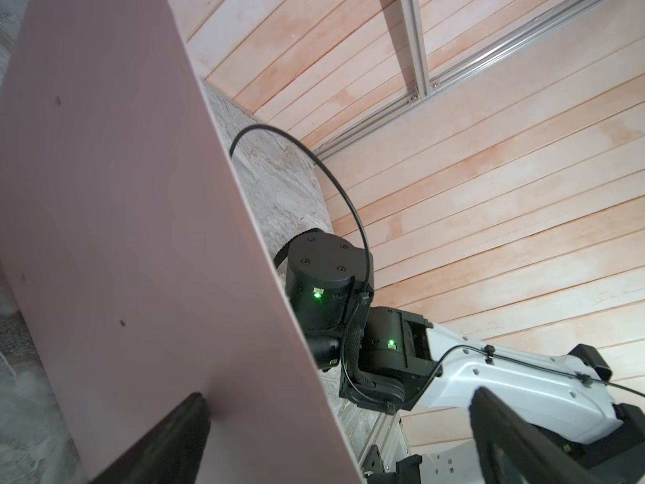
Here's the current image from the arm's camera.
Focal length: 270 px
pixel <464, 59> or pixel <630, 295> nearer camera - pixel <630, 295>
depth reading for pixel <517, 265> - 67.0cm
distance camera to pixel <517, 345> - 66.0cm
